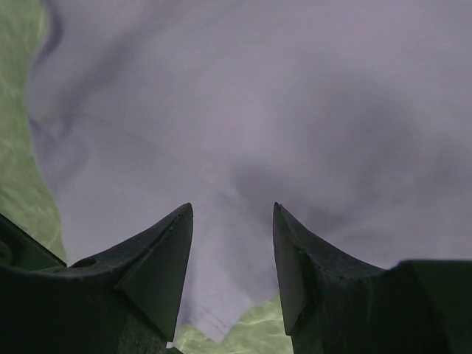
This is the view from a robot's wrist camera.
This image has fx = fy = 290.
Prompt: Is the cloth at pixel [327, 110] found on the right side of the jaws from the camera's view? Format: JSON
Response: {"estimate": true}

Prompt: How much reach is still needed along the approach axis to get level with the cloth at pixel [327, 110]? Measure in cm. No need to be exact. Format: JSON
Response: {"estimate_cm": 5}

